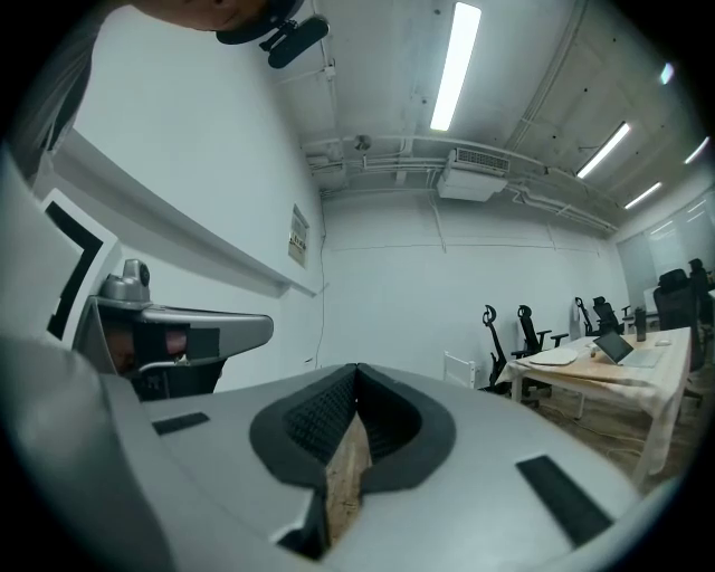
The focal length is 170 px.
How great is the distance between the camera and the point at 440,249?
2.162m

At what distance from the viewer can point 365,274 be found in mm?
2186

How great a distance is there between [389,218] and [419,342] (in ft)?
5.660

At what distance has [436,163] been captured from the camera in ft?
6.124

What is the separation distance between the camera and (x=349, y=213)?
2.406 meters

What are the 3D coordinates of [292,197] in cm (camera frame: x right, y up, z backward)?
(-56.8, 81.8, -142.7)

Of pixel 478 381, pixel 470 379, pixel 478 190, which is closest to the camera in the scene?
pixel 470 379

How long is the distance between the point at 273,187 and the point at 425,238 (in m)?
1.945

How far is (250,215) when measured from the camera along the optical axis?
88.1 centimetres

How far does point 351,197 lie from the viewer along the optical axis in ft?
8.061

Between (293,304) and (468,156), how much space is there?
257.5cm

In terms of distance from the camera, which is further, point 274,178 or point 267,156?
point 274,178

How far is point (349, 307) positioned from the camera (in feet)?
6.925

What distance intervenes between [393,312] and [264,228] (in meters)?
1.642

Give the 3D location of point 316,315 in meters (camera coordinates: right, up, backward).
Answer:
(-0.454, -0.371, -2.058)

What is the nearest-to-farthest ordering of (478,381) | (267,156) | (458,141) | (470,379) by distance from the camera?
1. (470,379)
2. (267,156)
3. (458,141)
4. (478,381)

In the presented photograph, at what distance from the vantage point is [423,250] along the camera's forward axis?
2.180 metres

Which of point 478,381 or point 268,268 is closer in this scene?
point 268,268

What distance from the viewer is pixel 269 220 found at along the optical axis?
42.68 inches

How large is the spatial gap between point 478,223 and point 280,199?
2.698m

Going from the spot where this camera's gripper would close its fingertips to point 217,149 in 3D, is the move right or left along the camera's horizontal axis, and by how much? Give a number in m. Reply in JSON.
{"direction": "left", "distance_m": 0.650}

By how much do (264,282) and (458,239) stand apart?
8.087 ft

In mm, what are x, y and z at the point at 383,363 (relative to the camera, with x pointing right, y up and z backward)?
(359, -932, -1914)

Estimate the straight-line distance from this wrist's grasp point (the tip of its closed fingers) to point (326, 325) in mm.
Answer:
2054

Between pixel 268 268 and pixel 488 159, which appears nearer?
pixel 268 268

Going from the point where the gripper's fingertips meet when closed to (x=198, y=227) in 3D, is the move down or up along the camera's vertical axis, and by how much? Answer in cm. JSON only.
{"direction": "up", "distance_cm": 30.4}

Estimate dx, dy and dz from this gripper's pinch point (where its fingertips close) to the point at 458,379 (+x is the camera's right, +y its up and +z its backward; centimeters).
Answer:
(58.9, -46.7, -68.3)
